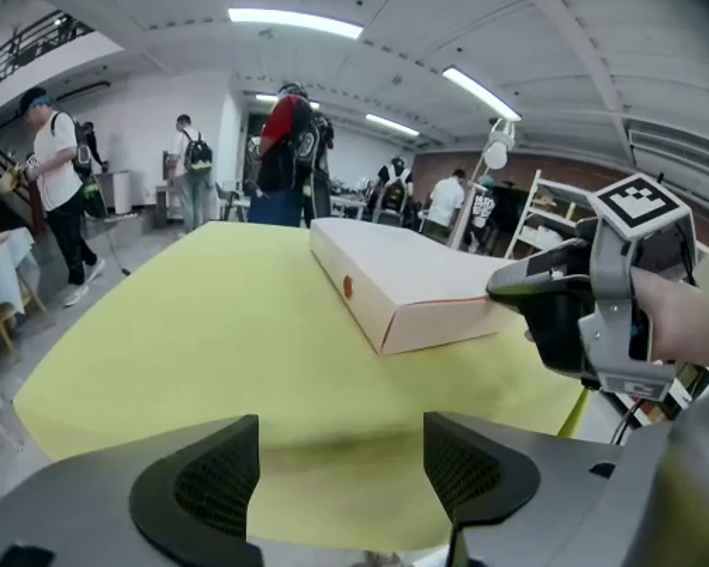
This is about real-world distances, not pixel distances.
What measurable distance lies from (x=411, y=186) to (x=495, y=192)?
1.80m

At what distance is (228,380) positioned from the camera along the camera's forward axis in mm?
133

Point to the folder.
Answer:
[404,284]

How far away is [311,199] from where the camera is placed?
1.24m

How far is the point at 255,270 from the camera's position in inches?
12.23

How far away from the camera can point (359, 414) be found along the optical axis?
0.14 meters

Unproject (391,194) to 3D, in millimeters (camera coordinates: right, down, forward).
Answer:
(476, -1135, 2661)

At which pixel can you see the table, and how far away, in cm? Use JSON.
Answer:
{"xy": [207, 320], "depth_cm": 18.6}

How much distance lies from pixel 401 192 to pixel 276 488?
9.640 ft

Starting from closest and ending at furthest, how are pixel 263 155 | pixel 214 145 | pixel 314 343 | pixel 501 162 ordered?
pixel 314 343, pixel 501 162, pixel 263 155, pixel 214 145

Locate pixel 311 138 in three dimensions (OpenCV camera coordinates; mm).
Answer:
(-242, -869, 1153)

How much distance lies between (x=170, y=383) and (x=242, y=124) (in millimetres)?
6100

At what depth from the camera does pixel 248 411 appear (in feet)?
0.38

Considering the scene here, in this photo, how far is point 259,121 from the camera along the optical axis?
4.63 m

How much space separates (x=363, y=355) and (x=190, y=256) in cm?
33.2

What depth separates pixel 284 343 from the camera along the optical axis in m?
0.18

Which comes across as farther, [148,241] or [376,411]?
[148,241]

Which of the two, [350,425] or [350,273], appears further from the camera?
[350,273]

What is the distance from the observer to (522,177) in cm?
318.3
